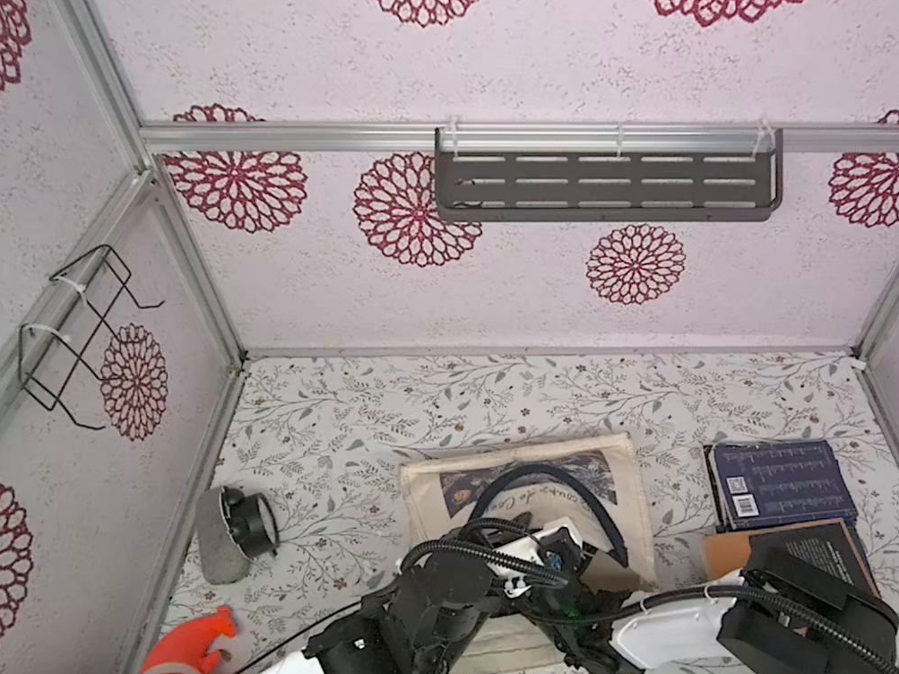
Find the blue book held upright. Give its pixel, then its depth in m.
(750, 480), 0.996 m
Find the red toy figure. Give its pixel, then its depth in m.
(179, 668), 0.795 m
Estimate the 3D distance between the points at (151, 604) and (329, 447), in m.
0.341
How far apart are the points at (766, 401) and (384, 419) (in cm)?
66.5
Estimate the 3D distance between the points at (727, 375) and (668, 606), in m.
0.681
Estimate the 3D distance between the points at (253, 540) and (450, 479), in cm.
29.4
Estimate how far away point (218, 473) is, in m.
1.077
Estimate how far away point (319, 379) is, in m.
1.199
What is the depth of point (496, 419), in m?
1.136
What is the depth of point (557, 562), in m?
0.591
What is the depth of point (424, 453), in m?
1.090
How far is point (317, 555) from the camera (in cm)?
97.5
